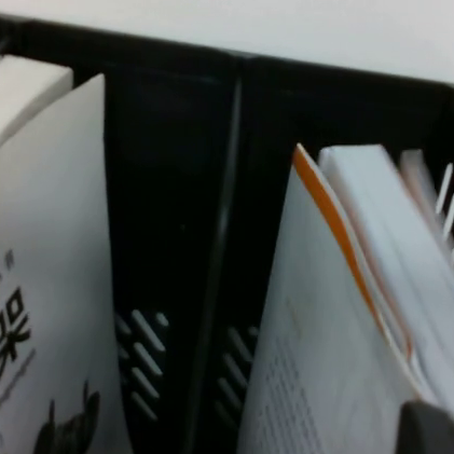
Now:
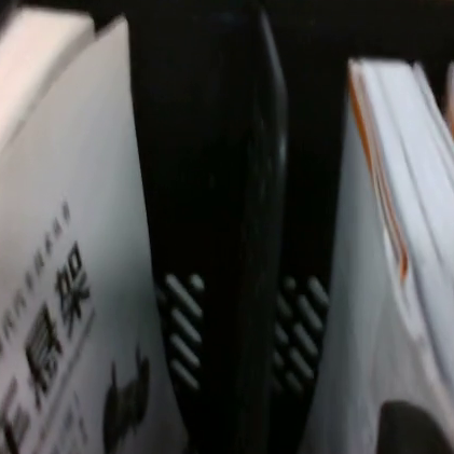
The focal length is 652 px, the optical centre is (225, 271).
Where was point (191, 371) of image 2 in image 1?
[149, 403]
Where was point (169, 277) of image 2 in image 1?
[135, 312]
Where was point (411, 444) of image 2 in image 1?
on the gripper
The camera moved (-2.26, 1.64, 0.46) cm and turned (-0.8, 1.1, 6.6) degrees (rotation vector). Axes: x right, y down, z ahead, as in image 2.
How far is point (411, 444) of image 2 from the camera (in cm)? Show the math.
Match in image 1: it moves with the camera, so can't triangulate
Depth by eye ≈ 9.7 cm
